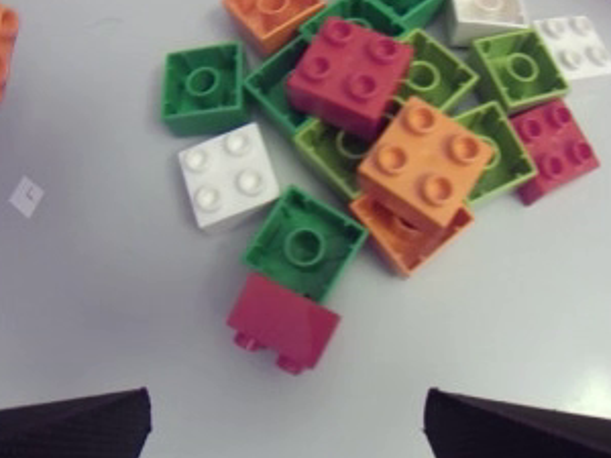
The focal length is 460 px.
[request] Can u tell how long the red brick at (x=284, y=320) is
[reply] 31 mm.
